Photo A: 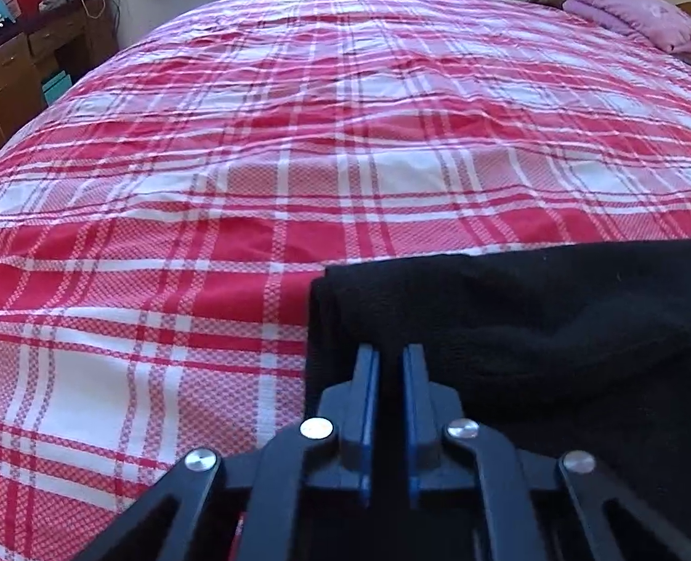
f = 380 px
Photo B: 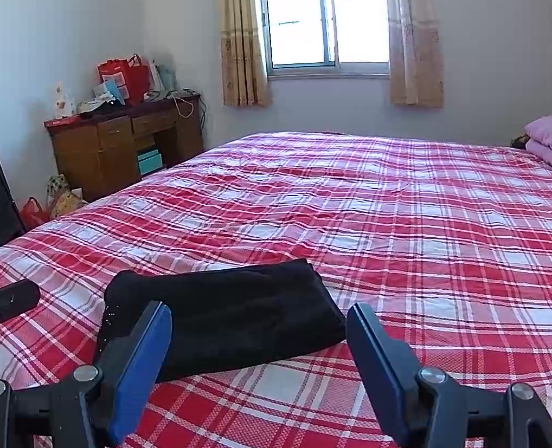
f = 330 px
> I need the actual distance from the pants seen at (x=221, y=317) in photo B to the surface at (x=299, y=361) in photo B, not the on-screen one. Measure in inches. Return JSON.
{"result_in": 4.1}
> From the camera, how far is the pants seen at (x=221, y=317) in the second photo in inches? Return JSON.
{"result_in": 14.8}
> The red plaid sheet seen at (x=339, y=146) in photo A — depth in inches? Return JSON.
{"result_in": 10.2}
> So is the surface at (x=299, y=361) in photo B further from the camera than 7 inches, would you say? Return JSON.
{"result": true}
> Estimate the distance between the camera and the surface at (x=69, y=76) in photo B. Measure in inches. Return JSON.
{"result_in": 77.7}
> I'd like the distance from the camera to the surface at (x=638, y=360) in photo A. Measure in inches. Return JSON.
{"result_in": 4.6}
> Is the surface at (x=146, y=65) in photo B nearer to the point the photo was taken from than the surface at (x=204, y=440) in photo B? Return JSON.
{"result": false}
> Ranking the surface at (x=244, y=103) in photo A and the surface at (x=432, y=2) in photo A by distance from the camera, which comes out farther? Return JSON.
{"result": "surface at (x=432, y=2) in photo A"}
